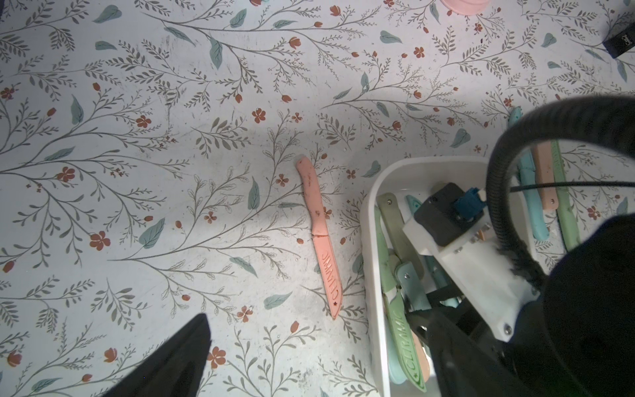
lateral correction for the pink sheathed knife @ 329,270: right
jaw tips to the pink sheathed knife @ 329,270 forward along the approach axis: 12.4 centimeters
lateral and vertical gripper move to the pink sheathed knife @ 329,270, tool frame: right by 1.4 centimeters, down by 9.1 centimeters
